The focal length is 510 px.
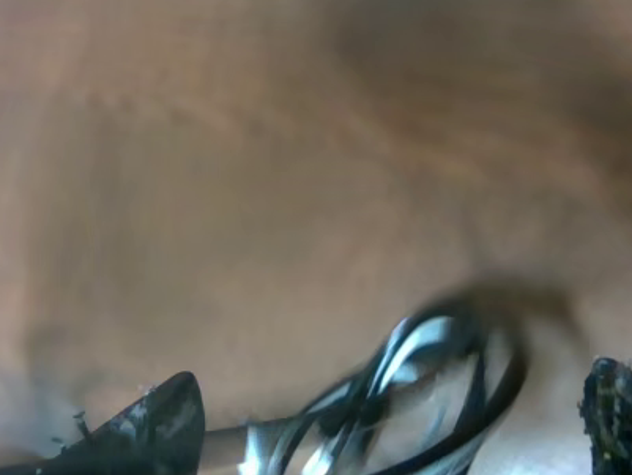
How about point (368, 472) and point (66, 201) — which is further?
point (66, 201)

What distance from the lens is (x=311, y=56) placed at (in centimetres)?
31.5

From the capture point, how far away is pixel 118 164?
0.432m

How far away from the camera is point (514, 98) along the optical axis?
22.5 centimetres

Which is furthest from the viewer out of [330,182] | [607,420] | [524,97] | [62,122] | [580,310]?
[62,122]

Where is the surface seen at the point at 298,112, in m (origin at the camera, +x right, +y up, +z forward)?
(-0.009, 0.075, 0.313)

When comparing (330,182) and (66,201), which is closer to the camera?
(330,182)

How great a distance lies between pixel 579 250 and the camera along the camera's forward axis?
0.196 m

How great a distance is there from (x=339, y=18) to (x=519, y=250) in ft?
0.595

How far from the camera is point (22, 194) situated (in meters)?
0.536

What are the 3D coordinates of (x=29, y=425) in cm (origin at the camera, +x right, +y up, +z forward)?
(-22.7, -15.1, 44.3)

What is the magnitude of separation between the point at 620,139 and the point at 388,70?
12.8cm

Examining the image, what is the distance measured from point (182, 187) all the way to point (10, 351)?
0.248 metres

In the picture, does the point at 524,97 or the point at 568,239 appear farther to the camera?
the point at 524,97

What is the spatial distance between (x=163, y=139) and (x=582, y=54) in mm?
298

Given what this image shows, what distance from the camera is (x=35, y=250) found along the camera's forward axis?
0.496 metres

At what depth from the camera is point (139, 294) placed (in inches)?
15.02

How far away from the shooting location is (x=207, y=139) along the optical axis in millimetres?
366

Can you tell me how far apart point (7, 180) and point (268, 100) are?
36.9cm

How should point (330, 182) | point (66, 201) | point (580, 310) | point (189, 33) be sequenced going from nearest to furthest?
point (580, 310) → point (330, 182) → point (189, 33) → point (66, 201)

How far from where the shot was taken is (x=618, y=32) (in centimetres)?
20.0

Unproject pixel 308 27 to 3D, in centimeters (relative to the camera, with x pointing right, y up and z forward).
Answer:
(-0.4, 13.2, 32.2)

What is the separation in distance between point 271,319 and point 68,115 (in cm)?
33.5
